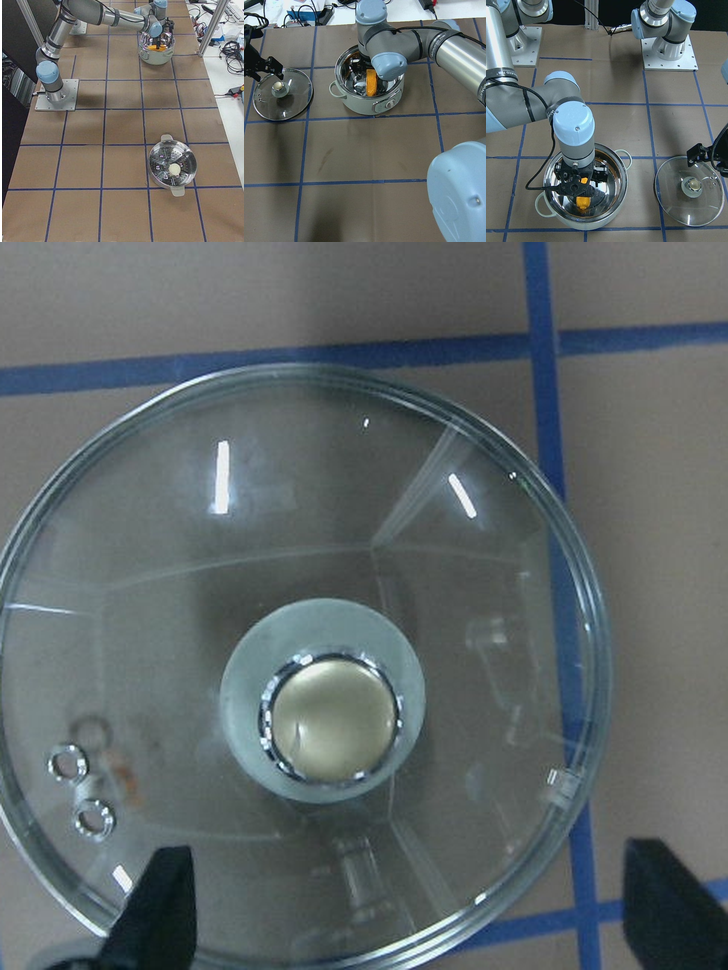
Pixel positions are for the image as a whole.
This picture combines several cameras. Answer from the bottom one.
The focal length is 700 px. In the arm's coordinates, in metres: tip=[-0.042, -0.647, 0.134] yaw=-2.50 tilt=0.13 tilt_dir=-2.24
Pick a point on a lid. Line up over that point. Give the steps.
Lid: at (161, 545)
Going straight down, the gripper lands at: (362, 771)
Offset right in the image ≈ -0.069 m
Offset up in the image ≈ 0.075 m
Image right, in the arm's axes = (cos(yaw), sin(yaw)) = (cos(-2.50), sin(-2.50)) = (-0.801, -0.598)
Image up, in the arm's axes = (-sin(yaw), cos(yaw)) = (0.598, -0.801)
Move = offset right * image right + offset up * image up = -0.069 * (-0.801, -0.598) + 0.075 * (0.598, -0.801) = (0.100, -0.019) m
Target = tip + move = (-0.042, -0.647) + (0.100, -0.019) = (0.058, -0.666) m
Length of the move = sqrt(0.100^2 + (-0.019)^2) = 0.102 m
Lined up to begin with (within 0.02 m)? 0.102 >= 0.02, so no
